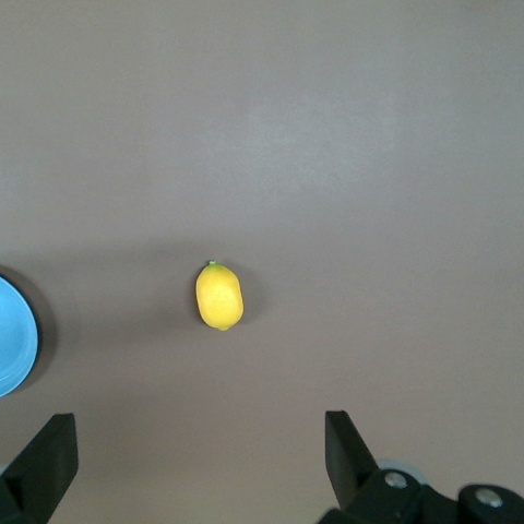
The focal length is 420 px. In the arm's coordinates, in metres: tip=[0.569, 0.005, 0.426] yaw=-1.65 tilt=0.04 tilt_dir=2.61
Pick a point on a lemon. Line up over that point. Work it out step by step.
Lemon: pixel (218, 292)
Spot straight below the gripper: (223, 260)
Error right in the picture: about -0.006 m
Error up in the picture: about -0.032 m
Picture right, in the arm's axes = (cos(yaw), sin(yaw)) = (cos(-1.65), sin(-1.65)) = (-0.079, -0.997)
Picture up, in the arm's axes = (-sin(yaw), cos(yaw)) = (0.997, -0.079)
Move = error right * picture right + error up * picture up = -0.006 * (-0.079, -0.997) + (-0.032) * (0.997, -0.079) = (-0.031, 0.009) m
New position = tip + move = (0.569, 0.005) + (-0.031, 0.009) = (0.538, 0.014) m
Length of the move = sqrt((-0.031)^2 + 0.009^2) = 0.032 m
Lined up before the move (within 0.02 m)? 0.032 >= 0.02, so no
